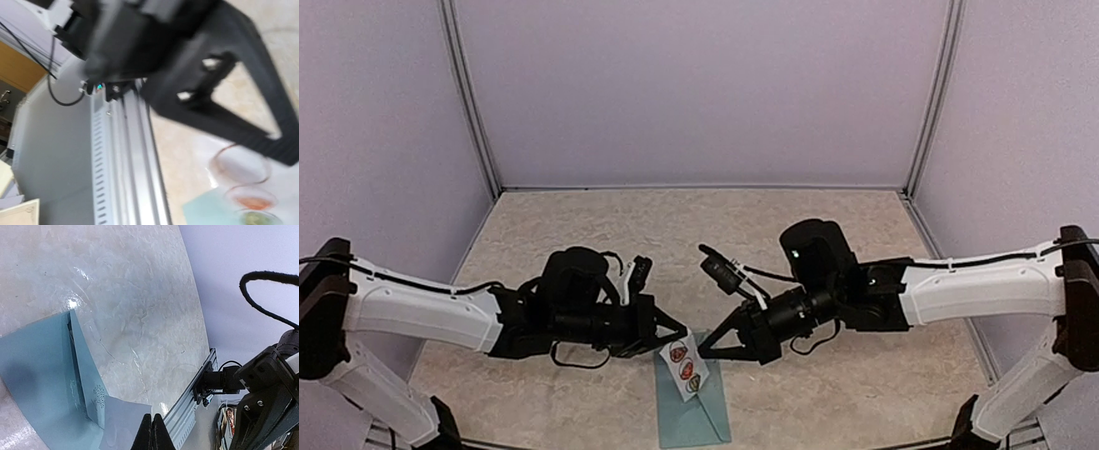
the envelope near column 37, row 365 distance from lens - 14.3 centimeters.
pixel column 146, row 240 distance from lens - 34.2 centimeters.
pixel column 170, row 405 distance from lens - 35.1 centimeters.
